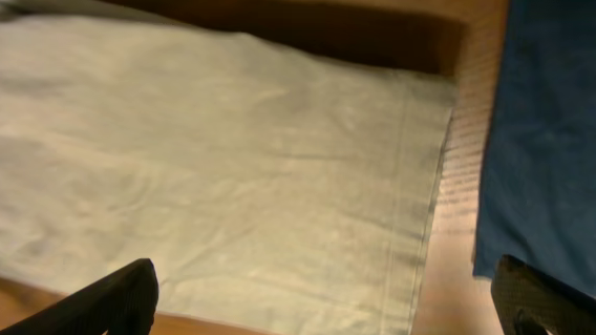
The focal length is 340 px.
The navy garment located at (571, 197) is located 15 centimetres from the end effector's fingertips.
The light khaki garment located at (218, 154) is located 16 centimetres from the end effector's fingertips.
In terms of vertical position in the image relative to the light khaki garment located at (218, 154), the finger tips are further down.
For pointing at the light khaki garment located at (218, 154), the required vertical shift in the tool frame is down.
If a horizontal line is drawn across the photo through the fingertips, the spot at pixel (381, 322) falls below it.
